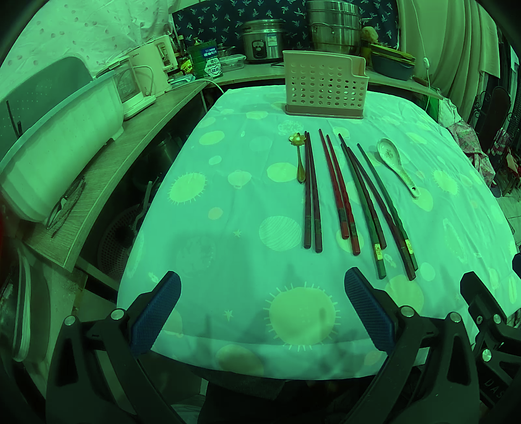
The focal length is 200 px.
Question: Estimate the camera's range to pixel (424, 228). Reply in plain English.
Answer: Looks like 19.8 centimeters.

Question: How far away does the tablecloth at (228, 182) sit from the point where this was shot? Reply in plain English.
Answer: Depth: 28.3 centimeters.

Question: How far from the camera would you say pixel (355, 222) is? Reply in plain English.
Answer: That's 22.1 centimeters.

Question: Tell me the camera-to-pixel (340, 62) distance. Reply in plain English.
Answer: 29.0 centimeters or so.

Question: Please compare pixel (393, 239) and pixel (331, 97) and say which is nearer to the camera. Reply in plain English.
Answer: Pixel (393, 239) is closer to the camera.

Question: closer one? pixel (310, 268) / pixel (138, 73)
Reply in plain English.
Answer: Pixel (310, 268), it seems.

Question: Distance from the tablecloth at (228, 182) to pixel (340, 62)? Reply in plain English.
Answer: Approximately 32.0 centimeters.

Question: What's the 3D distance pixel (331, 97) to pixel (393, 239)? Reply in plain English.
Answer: Roughly 31.6 centimeters in a straight line.

